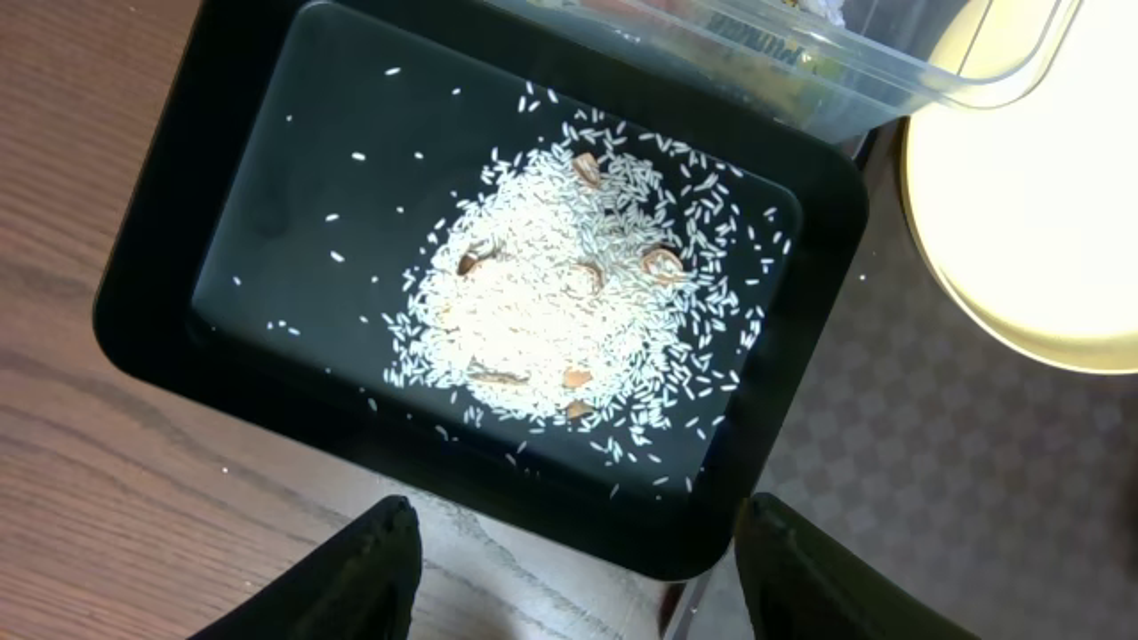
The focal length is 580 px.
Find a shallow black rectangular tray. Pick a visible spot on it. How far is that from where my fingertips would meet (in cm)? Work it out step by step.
Where the fingertips would meet: at (567, 525), depth ≈ 9.5 cm
Shallow black rectangular tray: at (171, 344), depth ≈ 25.5 cm
Forward = object depth - fingertip depth = 25.5 - 9.5 = 16.0 cm
Right of the fingertips ≈ -17.8 cm
Down from the fingertips ≈ -2.4 cm
Total distance = √(forward² + right² + down²) = √(16.0² + (-17.8)² + (-2.4)²) = 24.1 cm
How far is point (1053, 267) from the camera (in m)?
0.262
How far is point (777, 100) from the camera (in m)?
0.226
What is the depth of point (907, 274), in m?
0.264
